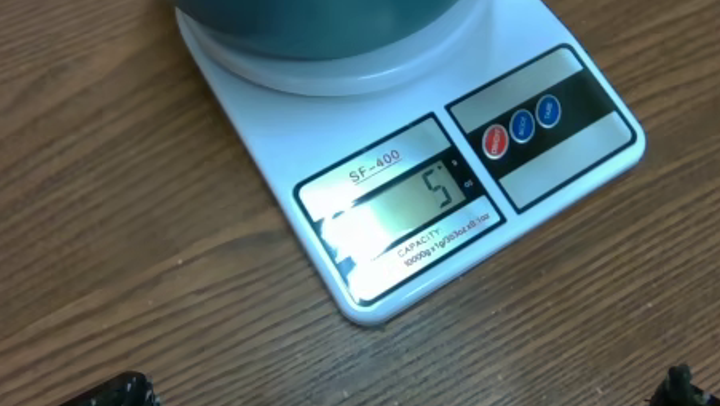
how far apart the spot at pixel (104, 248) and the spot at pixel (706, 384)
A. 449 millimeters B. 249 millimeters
B

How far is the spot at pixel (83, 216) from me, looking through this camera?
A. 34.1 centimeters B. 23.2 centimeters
B

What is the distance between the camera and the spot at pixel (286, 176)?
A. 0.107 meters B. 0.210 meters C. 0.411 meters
B

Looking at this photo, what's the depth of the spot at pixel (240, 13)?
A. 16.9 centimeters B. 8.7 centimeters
A

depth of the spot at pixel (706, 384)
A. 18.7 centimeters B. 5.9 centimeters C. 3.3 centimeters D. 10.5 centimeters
A

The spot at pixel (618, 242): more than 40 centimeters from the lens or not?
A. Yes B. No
B

